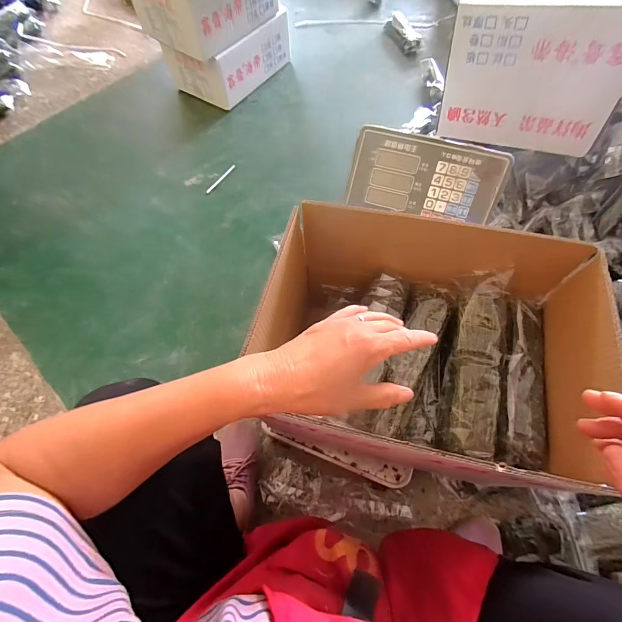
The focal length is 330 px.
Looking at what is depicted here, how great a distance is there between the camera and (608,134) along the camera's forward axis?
3.212 ft

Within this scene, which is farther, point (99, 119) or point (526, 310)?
point (99, 119)

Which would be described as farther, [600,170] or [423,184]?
[600,170]

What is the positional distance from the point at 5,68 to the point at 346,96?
1471 mm

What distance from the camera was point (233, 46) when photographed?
3.905 feet

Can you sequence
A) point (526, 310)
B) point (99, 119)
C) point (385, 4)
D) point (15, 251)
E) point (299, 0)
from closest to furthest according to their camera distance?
point (526, 310) < point (15, 251) < point (99, 119) < point (385, 4) < point (299, 0)

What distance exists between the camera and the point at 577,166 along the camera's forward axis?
0.982 m

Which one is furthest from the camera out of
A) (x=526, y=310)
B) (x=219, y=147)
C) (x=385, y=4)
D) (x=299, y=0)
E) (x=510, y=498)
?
(x=299, y=0)

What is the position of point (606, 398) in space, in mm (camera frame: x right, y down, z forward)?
(193, 58, 212)

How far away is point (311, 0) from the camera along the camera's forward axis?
180.4 cm

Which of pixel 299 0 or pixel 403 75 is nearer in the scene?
pixel 403 75

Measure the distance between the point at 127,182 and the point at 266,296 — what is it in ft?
3.382

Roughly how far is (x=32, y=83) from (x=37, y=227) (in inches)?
34.70

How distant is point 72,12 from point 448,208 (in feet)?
7.747

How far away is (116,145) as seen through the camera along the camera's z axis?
1251 millimetres

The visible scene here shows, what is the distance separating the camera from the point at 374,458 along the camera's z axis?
1.991 ft

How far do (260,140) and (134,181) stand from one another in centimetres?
45.9

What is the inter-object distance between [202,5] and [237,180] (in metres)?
0.507

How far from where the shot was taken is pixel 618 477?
195 mm

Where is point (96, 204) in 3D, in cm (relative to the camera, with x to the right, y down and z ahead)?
(-71.2, -35.3, 111.8)

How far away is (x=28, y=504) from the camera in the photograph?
19.2 cm

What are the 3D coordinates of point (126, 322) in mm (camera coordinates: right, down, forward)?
(-523, 34, 944)

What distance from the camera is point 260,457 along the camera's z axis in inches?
27.83
